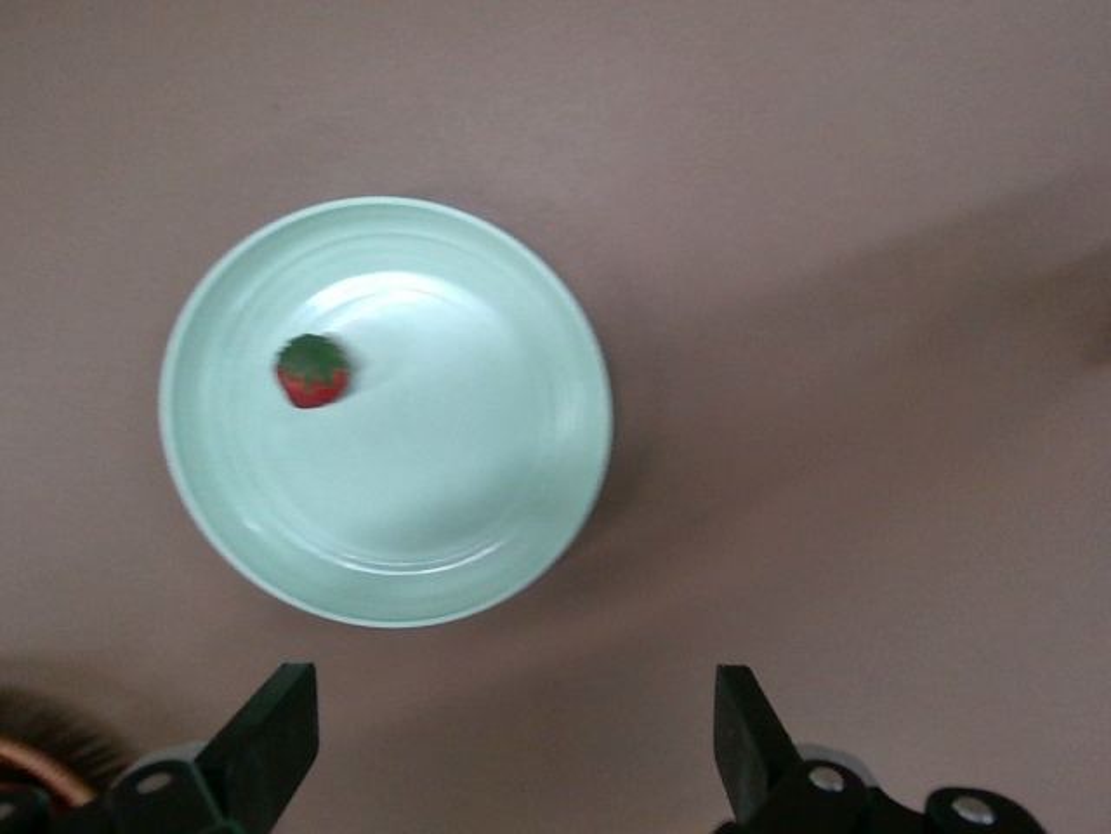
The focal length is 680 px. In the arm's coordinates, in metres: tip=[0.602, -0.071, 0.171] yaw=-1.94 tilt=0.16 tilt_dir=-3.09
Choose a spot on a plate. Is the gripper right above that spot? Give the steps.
Plate: pixel (460, 459)
Spot straight below the gripper: (516, 473)
Offset right in the image ≈ -0.026 m
Offset up in the image ≈ 0.007 m
Image right, in the arm's axes = (cos(yaw), sin(yaw)) = (cos(-1.94), sin(-1.94)) = (-0.361, -0.933)
Image up, in the arm's axes = (-sin(yaw), cos(yaw)) = (0.933, -0.361)
Move = offset right × image right + offset up × image up = -0.026 × (-0.361, -0.933) + 0.007 × (0.933, -0.361) = (0.016, 0.022) m
Goal = tip + move = (0.602, -0.071) + (0.016, 0.022) = (0.618, -0.049) m
Distance to move = √(0.016² + 0.022²) = 0.027 m
Lined up (within 0.02 m)? 0.027 ≥ 0.02, so no
